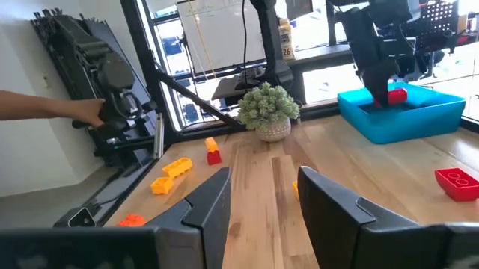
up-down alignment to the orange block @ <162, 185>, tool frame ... 8 inches down.
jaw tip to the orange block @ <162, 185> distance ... 17 inches.
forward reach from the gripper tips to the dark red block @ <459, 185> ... 7 inches.
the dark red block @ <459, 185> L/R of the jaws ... Right.
